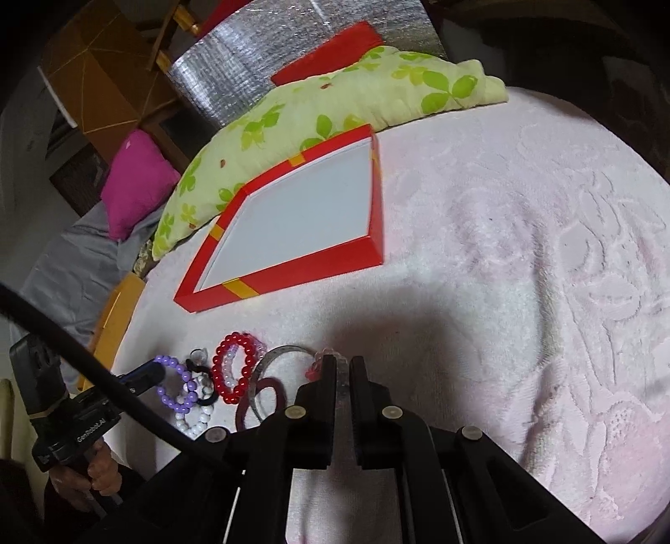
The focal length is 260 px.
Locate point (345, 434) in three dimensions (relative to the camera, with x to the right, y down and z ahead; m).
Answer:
(0.004, 0.081, 0.134)

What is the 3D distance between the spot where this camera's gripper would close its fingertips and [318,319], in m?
0.07

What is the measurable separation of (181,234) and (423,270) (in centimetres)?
59.1

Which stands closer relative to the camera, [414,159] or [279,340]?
[279,340]

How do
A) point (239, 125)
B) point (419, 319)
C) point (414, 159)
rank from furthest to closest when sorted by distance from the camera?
point (239, 125) → point (414, 159) → point (419, 319)

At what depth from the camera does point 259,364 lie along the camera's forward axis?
18.7cm

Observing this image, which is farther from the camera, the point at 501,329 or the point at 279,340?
the point at 279,340

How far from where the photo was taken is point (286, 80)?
0.68m

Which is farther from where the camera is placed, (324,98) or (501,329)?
(324,98)

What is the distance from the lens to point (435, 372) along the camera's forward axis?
0.13 m

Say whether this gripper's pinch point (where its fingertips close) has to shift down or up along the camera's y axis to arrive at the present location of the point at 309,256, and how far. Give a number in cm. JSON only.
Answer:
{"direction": "up", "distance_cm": 6.6}

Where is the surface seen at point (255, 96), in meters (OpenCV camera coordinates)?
(-0.336, -0.794, 0.760)

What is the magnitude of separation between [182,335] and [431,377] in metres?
0.30

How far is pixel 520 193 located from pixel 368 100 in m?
0.29

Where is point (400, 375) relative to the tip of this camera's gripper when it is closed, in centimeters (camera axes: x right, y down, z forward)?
(3.4, 1.0, 1.1)

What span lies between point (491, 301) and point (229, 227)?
0.39m

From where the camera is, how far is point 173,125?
28.94 inches

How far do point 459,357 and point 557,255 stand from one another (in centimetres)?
10.3

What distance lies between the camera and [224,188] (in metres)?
0.45

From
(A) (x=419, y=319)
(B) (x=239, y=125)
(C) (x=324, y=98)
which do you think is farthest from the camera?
(B) (x=239, y=125)

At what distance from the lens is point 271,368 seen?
0.19 m

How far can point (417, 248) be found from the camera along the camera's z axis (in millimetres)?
189

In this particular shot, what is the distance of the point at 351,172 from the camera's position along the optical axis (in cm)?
29.7

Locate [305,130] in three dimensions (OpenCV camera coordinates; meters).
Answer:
(-0.057, -0.279, 0.369)

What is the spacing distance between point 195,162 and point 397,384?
2.100 ft

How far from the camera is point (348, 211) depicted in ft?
0.82

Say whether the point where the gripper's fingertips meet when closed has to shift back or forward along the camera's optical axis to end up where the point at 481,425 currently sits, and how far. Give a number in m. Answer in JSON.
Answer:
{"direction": "back", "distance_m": 0.026}
